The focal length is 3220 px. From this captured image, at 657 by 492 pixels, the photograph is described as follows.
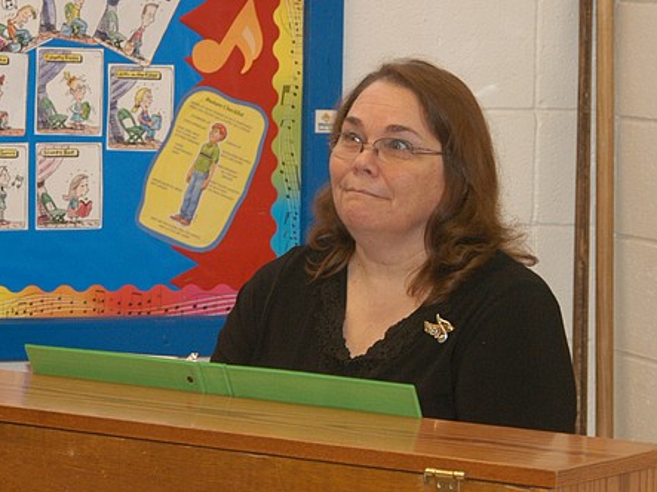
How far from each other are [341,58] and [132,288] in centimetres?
60

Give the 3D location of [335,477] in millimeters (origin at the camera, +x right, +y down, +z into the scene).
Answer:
(7, 207, 2870)

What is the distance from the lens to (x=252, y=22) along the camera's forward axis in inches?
241

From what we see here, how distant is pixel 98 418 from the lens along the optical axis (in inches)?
123

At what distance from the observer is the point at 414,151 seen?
4314mm

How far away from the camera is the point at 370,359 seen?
166 inches

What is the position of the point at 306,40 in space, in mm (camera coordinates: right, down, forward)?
(-43, -393, 6161)

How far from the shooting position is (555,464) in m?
2.72

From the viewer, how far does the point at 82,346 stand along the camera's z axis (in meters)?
6.03

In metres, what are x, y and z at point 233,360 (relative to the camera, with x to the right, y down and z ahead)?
(-0.13, 0.16, 4.52)

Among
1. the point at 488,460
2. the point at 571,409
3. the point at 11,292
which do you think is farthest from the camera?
the point at 11,292

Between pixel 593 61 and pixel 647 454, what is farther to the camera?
pixel 593 61

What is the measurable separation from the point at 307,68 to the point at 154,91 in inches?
12.5

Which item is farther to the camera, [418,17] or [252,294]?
[418,17]

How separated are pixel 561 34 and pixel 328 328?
226 centimetres

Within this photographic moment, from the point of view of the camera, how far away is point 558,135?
21.4 ft

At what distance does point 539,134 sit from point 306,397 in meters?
3.32

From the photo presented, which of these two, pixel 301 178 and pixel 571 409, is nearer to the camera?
pixel 571 409

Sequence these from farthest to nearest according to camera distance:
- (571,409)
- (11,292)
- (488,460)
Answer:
(11,292)
(571,409)
(488,460)

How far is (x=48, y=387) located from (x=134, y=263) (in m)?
2.61

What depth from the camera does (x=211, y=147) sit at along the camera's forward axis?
20.1ft

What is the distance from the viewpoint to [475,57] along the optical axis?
6410mm

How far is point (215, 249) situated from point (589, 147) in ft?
2.65
